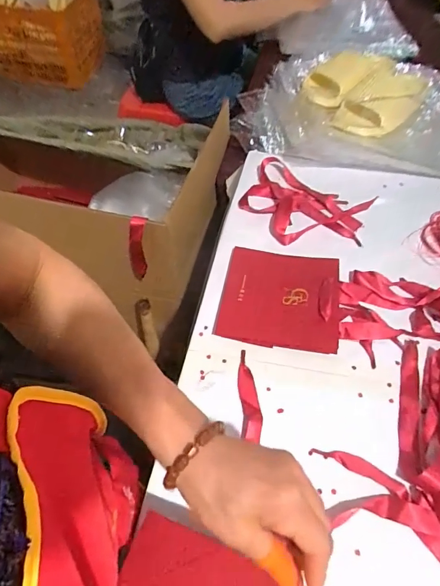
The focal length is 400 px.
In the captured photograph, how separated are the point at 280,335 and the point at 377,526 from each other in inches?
8.16

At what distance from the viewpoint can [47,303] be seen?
0.30 metres

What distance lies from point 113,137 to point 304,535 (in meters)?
1.24

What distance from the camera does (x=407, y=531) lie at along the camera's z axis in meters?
0.36

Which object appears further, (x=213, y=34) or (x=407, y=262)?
(x=213, y=34)

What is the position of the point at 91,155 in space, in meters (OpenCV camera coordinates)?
(-0.262, -0.282, 0.828)

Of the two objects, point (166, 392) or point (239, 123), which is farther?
point (239, 123)

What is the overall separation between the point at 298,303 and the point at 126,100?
4.079ft

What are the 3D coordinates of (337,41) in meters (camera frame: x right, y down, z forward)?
(0.296, -0.637, 1.020)

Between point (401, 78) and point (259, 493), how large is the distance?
0.93 metres

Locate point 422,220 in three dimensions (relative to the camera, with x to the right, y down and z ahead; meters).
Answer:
(0.328, -0.118, 0.654)

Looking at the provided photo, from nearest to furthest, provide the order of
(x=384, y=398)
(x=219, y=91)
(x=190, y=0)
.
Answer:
(x=384, y=398), (x=190, y=0), (x=219, y=91)

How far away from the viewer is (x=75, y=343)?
29.8 centimetres

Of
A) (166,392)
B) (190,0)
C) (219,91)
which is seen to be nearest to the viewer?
(166,392)

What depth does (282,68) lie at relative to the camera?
992 mm

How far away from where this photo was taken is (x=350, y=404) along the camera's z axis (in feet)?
1.44

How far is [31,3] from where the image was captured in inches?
85.88

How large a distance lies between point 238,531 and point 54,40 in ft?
9.39

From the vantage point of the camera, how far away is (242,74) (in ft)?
4.26

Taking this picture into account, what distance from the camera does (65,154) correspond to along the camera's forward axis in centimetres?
83.7

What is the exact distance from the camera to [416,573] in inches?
13.82

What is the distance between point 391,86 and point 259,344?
2.298 ft

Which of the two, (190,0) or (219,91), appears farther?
(219,91)
